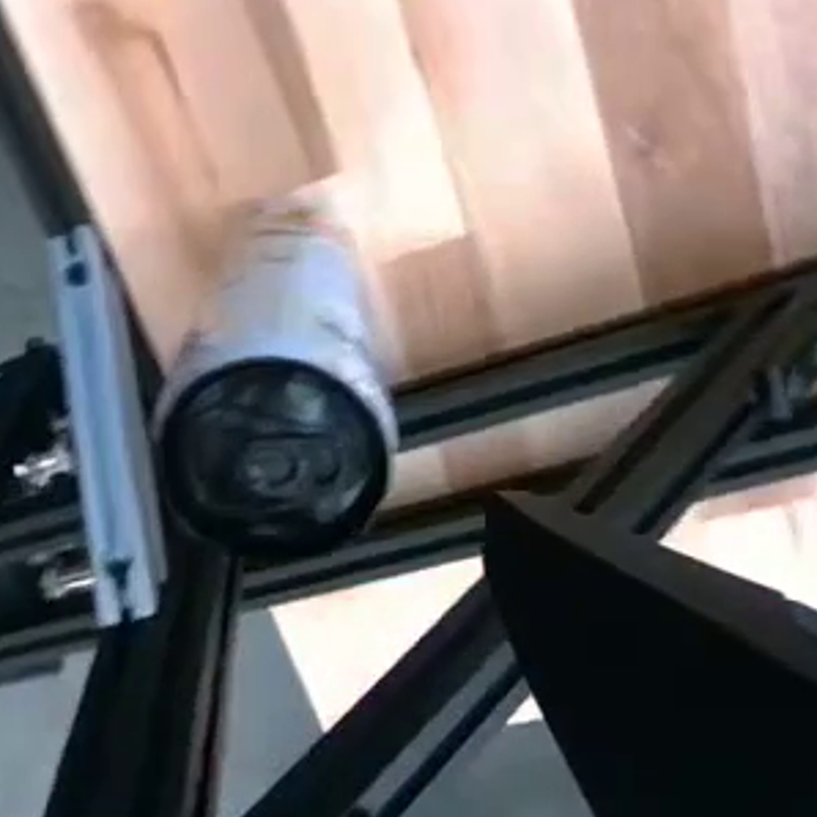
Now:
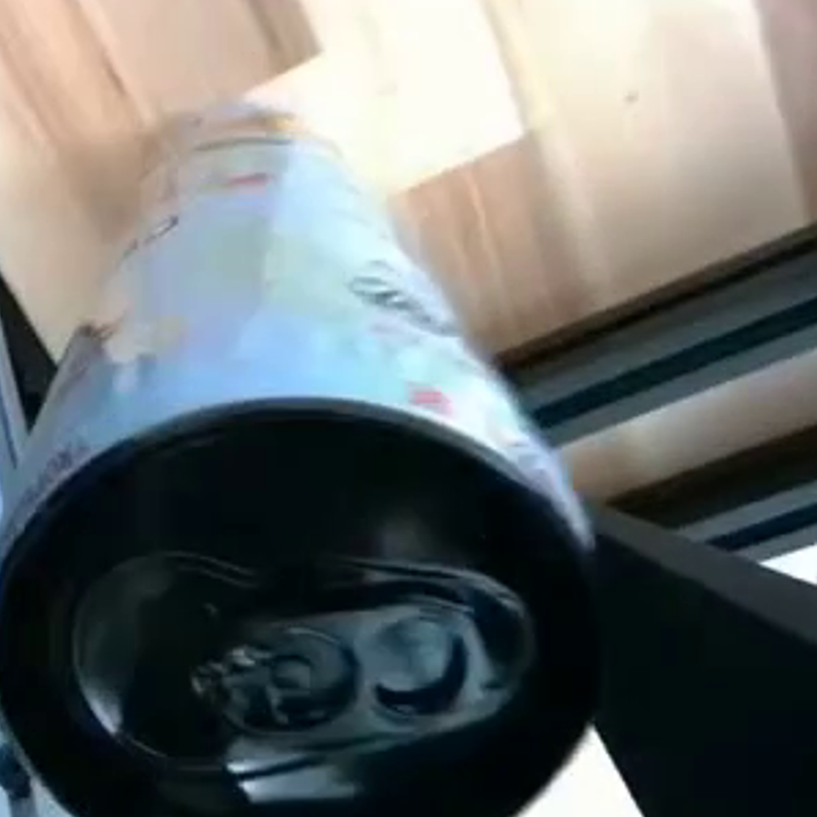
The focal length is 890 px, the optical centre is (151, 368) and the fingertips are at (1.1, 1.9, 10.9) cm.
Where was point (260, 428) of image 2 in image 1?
[271, 366]
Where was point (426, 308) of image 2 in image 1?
[348, 326]
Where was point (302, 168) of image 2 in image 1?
[310, 255]
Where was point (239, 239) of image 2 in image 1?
[271, 292]
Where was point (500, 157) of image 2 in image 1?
[450, 247]
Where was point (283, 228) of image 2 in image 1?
[292, 289]
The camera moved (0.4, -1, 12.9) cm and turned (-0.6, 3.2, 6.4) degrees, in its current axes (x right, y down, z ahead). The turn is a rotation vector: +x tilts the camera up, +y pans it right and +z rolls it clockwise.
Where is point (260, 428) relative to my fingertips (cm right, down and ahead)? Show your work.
Match in image 1: (271, 366)
Lens distortion: too large to triangulate
Depth by eye ≈ 7.3 cm
Right of the camera = (x - centre x) × depth / focal length = (260 - 151) × 7.3 / 890 = 0.9 cm
Down from the camera = (y - centre y) × depth / focal length = (428 - 368) × 7.3 / 890 = 0.5 cm
Offset = (right, down, depth) - fingertips = (0.9, 0.5, 7.3) - (1.1, 1.9, 10.9) = (-0.2, -1.4, -3.6) cm
Between the fingers? no
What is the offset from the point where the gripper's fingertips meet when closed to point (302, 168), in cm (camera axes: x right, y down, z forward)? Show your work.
Match in image 1: (310, 255)
Lens distortion: small
Corrected for the turn = (310, 255) rotated by (0.6, -3.2, -6.4) degrees = (245, 232)
Shift in y = 232 - 168 = 64 px
Pixels from centre = 232 - 368 = -136 px
Depth = (focal length × move down - pixels from centre × move ahead) / shift = (890 × (-1) - (-136) × 12.9) / 64 = (-890 - (-1754.4)) / 64 = 864.4 / 64 = 13.5 cm
Right of the camera = (x - centre x) × depth / focal length = (302 - 151) × 13.5 / 890 = 2.3 cm
Down from the camera = (y - centre y) × depth / focal length = (168 - 368) × 13.5 / 890 = -3.0 cm
Offset = (right, down, depth) - fingertips = (2.3, -3.0, 13.5) - (1.1, 1.9, 10.9) = (1.2, -4.9, 2.6) cm
Between the fingers? no
